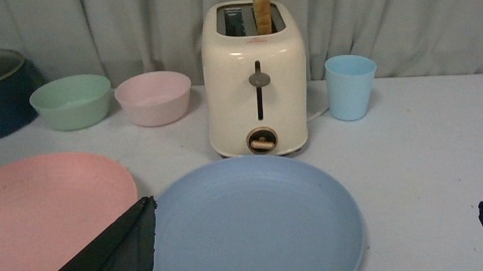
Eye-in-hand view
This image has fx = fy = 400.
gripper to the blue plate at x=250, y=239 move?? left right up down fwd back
3 centimetres to the left / 26 centimetres down / 22 centimetres forward.

